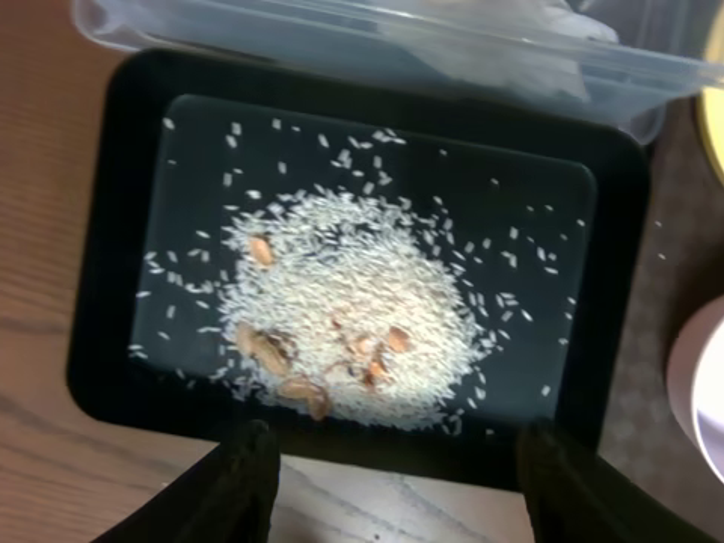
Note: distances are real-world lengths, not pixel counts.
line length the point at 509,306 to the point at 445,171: 3.3 inches
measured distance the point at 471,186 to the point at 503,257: 1.7 inches
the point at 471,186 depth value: 10.8 inches
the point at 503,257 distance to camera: 10.8 inches
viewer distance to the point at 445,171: 10.8 inches
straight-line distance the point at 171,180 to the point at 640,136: 10.4 inches
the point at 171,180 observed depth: 11.2 inches
